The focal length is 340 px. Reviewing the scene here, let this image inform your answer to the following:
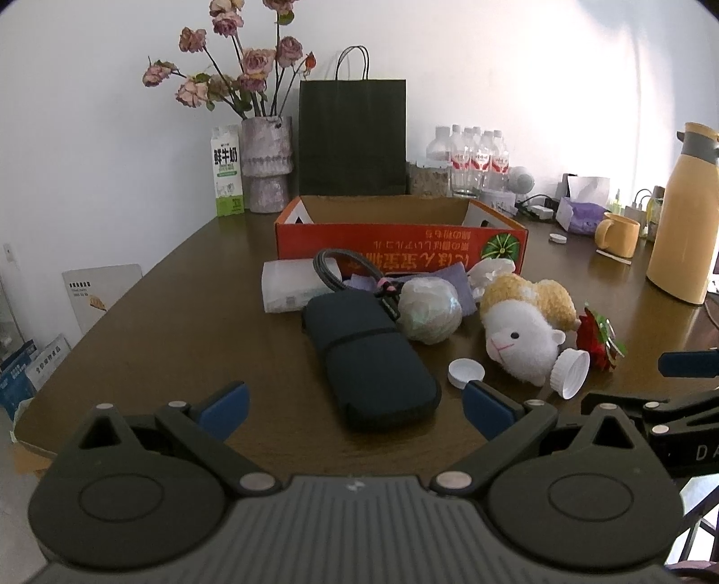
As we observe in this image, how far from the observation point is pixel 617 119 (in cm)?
76.1

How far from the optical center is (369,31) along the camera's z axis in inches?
26.53

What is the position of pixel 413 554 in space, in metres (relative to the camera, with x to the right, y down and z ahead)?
(0.009, 0.039, 0.040)

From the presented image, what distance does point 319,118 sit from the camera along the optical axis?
0.698 meters

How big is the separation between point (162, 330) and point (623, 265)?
0.787 m

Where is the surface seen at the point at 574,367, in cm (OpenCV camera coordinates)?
(17.2, 5.3, 22.2)

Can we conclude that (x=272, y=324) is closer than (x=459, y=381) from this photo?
No

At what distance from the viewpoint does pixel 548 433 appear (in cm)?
7.9

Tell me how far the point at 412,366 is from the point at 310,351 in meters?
0.104

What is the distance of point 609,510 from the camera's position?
3.9cm

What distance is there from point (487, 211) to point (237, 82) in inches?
22.15

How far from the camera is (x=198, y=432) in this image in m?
0.076

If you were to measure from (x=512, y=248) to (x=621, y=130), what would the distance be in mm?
949

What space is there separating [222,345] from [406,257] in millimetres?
241

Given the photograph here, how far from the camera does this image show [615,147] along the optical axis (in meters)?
0.810

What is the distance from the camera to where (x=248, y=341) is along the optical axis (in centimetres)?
31.7

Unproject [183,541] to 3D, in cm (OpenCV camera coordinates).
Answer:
(-2.8, 3.9, 3.9)

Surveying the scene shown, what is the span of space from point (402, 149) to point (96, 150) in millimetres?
952

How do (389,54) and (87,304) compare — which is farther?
(87,304)

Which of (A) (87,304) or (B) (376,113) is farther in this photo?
(A) (87,304)

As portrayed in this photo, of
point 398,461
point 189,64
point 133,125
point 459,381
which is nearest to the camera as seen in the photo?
point 398,461

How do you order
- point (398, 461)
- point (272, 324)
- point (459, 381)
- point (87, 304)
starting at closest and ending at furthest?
point (398, 461), point (459, 381), point (272, 324), point (87, 304)

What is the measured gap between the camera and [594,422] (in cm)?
7.2
